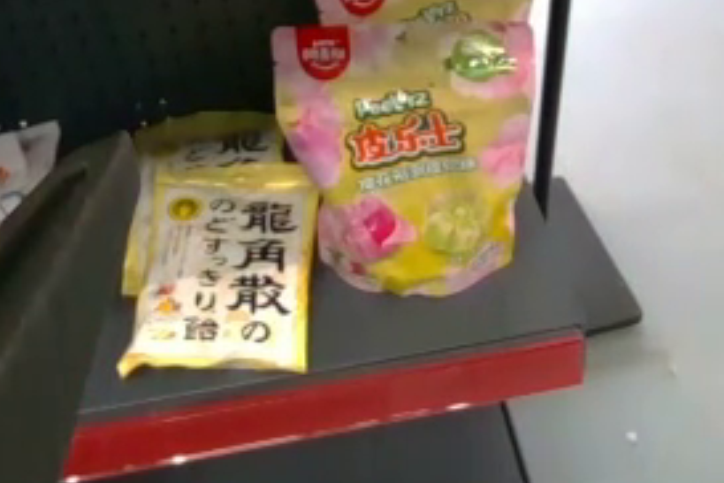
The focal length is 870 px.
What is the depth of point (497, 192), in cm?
61.5
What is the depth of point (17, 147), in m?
0.695
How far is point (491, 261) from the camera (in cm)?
66.6
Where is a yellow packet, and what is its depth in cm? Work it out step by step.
Pixel: (224, 301)
Endpoints: (151, 266), (309, 277)
Apparent span = √((309 - 151)² + (277 - 266)²) = 158 px
True span ≈ 11.9 cm
Distance = focal length × true span / apparent span = 870 × 11.9 / 158 = 65.5 cm
